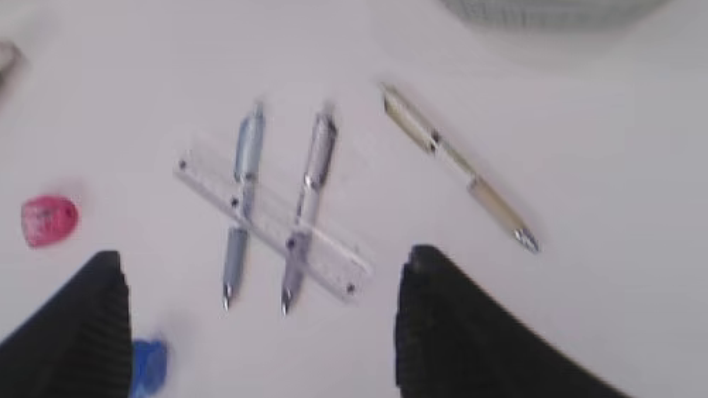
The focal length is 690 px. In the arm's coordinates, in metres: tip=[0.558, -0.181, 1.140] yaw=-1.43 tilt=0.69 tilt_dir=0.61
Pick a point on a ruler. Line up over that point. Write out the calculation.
Ruler: pixel (269, 223)
Where the gripper would land: (441, 251)
Gap right in the picture ≈ -0.113 m
Gap up in the picture ≈ 0.020 m
Picture right, in the arm's axes = (cos(yaw), sin(yaw)) = (cos(-1.43), sin(-1.43)) = (0.140, -0.990)
Picture up, in the arm's axes = (-sin(yaw), cos(yaw)) = (0.990, 0.140)
Move = gap right · picture right + gap up · picture up = -0.113 · (0.140, -0.990) + 0.020 · (0.990, 0.140) = (0.004, 0.115) m
New position = tip + move = (0.558, -0.181) + (0.004, 0.115) = (0.562, -0.066) m
Length of the move = √(0.004² + 0.115²) = 0.115 m
Already lined up (within 0.02 m)? 0.115 ≥ 0.02, so no
